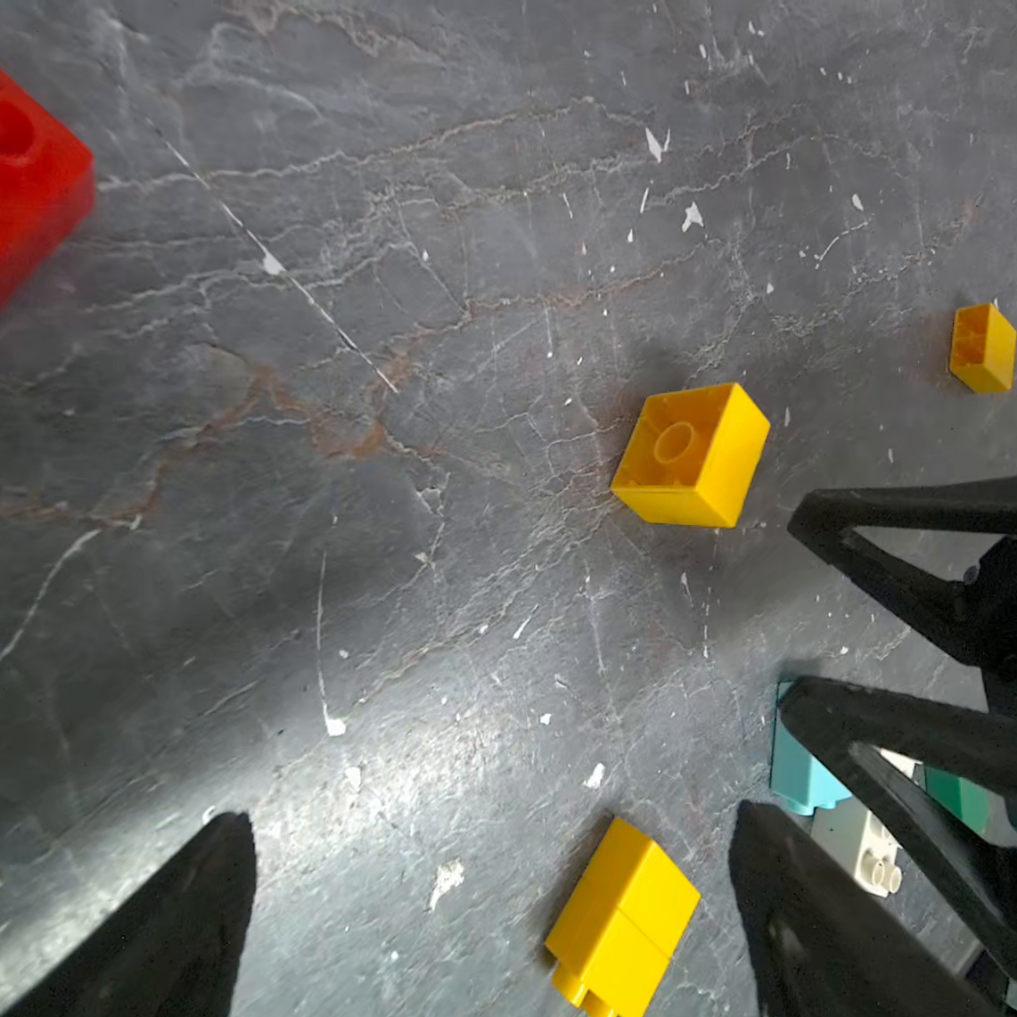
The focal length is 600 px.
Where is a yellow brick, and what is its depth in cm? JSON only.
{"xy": [625, 925], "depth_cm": 16.3}
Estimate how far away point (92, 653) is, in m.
0.108
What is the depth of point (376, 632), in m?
0.138
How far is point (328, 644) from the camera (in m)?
0.132
